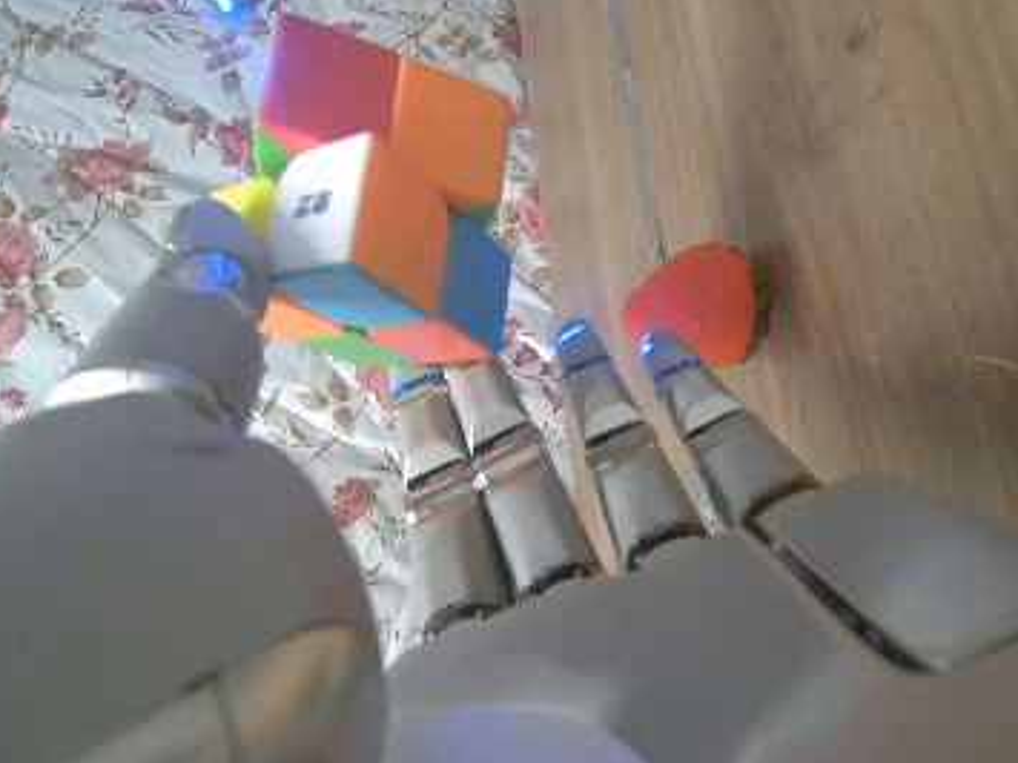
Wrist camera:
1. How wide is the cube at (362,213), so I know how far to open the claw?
3.2 cm
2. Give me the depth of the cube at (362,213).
11.3 cm
